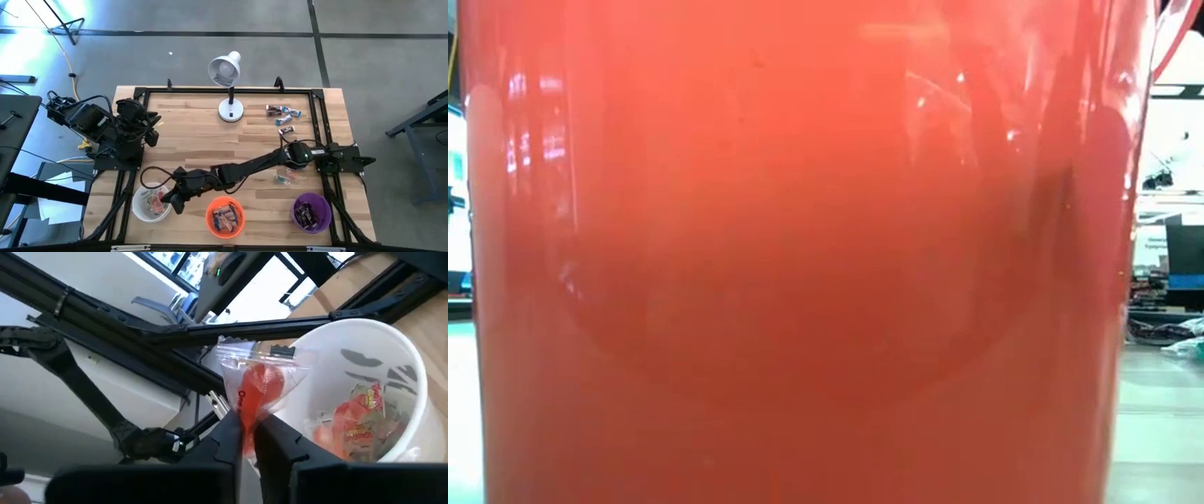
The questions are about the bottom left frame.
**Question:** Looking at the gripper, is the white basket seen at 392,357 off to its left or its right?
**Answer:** right

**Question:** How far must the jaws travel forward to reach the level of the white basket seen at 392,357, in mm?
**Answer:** 94

